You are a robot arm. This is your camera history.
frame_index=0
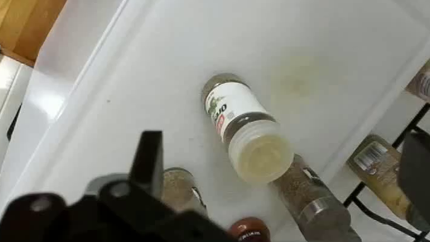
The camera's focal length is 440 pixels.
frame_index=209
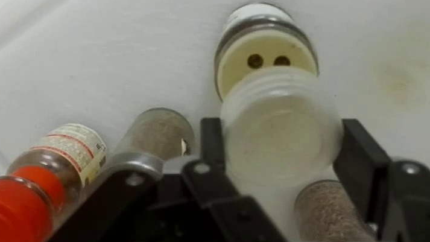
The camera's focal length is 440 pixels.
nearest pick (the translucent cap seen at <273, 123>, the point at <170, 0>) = The translucent cap seen at <273, 123>.
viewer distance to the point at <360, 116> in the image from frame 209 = 288 millimeters.
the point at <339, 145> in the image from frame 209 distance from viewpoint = 164 millimeters.
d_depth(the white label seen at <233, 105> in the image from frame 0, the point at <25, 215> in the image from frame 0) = 247 millimeters.
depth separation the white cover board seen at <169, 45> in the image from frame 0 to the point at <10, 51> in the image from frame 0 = 916 millimeters.
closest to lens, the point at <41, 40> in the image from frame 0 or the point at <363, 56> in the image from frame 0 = The point at <363, 56> in the image from frame 0.
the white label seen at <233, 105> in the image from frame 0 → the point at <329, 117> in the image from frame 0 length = 149 millimeters.
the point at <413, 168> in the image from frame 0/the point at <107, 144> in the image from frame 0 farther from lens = The point at <107, 144> in the image from frame 0.
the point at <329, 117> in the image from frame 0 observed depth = 457 millimeters.
